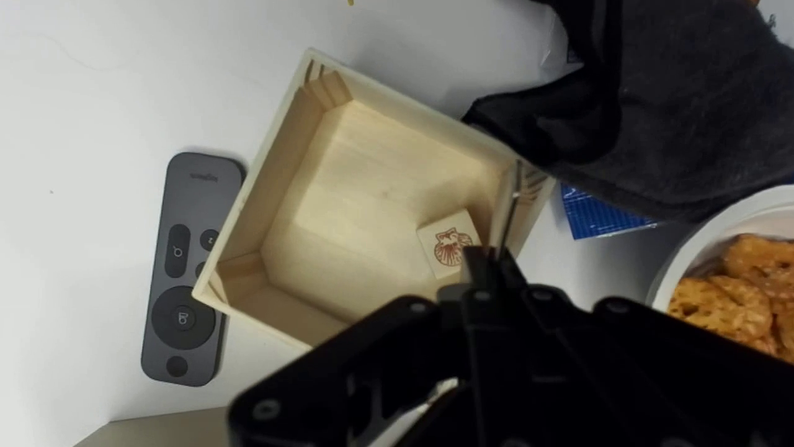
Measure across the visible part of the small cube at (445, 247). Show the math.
True size ≈ 3.0 cm
Edges: (426, 256), (478, 233)
Size in the image = sqrt((478 - 426)^2 + (256 - 233)^2) = 57 px
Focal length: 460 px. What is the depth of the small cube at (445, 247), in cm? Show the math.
Depth = focal length * true size / size in the image = 460 * 3.0 / 57 = 24.2 cm
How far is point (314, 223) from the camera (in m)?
0.27
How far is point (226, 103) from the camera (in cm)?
27.2
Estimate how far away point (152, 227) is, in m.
0.28
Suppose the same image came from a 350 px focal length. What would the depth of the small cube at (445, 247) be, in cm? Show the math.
Depth = focal length * true size / size in the image = 350 * 3.0 / 57 = 18.4 cm
